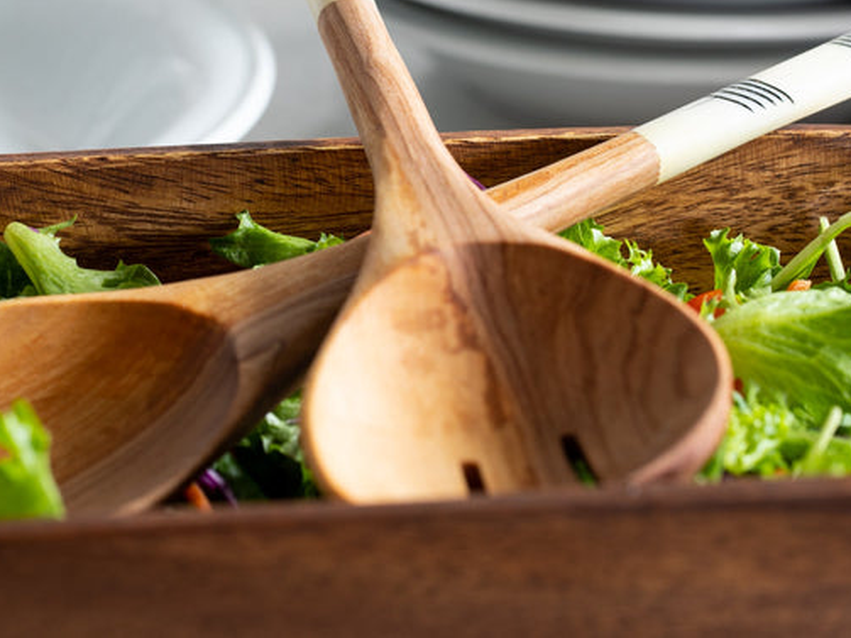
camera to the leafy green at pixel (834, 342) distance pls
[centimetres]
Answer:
Depth: 43.7 centimetres.
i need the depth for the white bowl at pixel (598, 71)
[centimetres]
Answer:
The camera is 58.0 centimetres from the white bowl at pixel (598, 71).
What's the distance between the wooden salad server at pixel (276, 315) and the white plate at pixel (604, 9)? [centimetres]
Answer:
That's roughly 18.7 centimetres.
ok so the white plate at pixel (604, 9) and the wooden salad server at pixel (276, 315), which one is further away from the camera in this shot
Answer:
The white plate is more distant.
